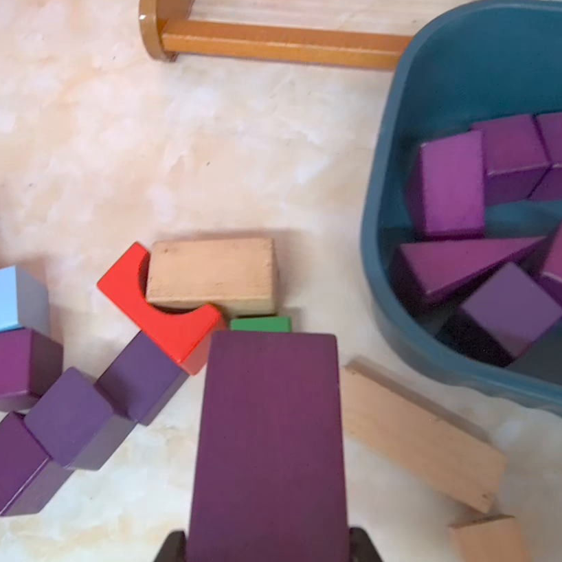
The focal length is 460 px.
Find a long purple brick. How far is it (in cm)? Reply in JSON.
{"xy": [268, 522], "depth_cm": 8.4}
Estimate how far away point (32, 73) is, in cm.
31.6
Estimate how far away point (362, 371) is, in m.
0.22
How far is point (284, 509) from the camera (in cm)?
8.5
